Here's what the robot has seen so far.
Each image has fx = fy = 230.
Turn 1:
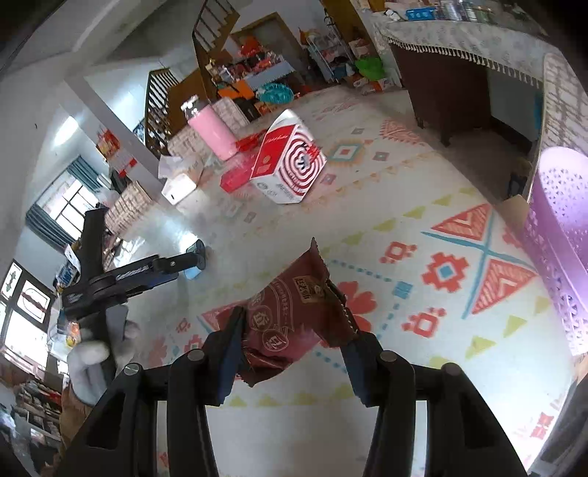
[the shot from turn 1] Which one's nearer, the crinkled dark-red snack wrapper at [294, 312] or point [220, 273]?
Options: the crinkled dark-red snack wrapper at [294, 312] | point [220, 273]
the crinkled dark-red snack wrapper at [294, 312]
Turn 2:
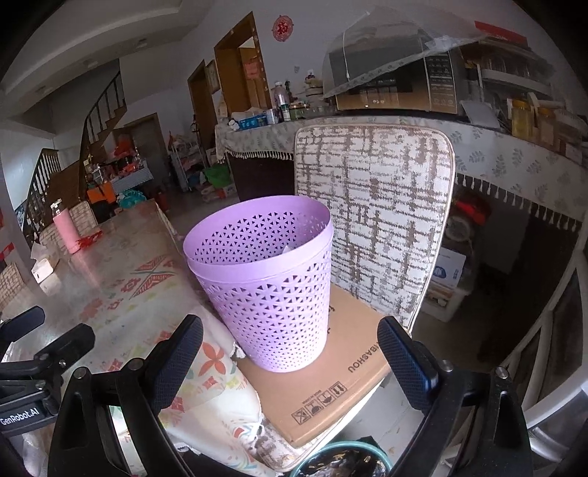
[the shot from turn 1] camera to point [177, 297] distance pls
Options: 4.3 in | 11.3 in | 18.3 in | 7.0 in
11.3 in
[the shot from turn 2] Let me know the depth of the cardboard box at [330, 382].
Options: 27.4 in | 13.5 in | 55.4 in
13.5 in
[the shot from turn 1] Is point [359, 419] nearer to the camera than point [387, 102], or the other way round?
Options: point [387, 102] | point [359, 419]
point [359, 419]
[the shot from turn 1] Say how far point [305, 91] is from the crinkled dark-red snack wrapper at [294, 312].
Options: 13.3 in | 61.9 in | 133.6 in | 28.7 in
133.6 in
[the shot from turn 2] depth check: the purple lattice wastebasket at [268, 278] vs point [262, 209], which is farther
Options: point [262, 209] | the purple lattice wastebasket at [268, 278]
point [262, 209]
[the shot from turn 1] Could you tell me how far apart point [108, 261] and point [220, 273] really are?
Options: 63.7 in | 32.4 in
32.4 in
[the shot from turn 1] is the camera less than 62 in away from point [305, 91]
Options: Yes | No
No
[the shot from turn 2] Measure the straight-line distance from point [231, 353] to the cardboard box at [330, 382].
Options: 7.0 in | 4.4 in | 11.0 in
7.0 in
